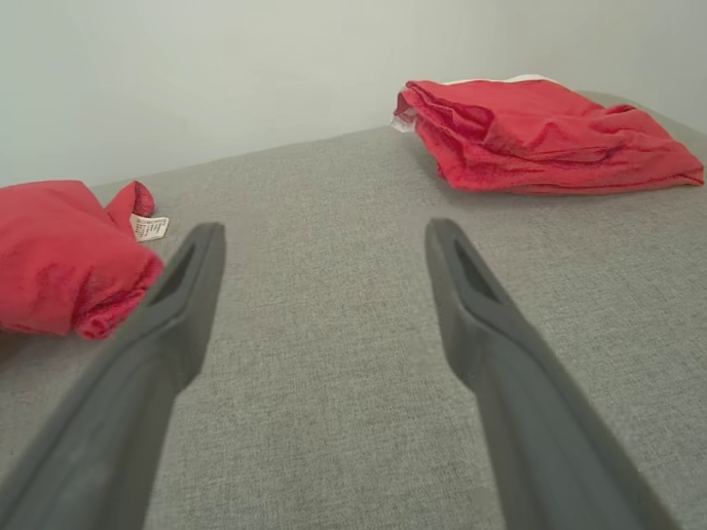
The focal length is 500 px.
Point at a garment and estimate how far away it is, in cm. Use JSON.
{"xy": [518, 136], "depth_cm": 29.3}
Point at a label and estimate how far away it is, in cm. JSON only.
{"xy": [148, 226], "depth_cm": 36.6}
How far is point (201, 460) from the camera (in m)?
0.20
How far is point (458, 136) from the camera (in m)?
0.32
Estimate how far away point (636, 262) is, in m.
0.27
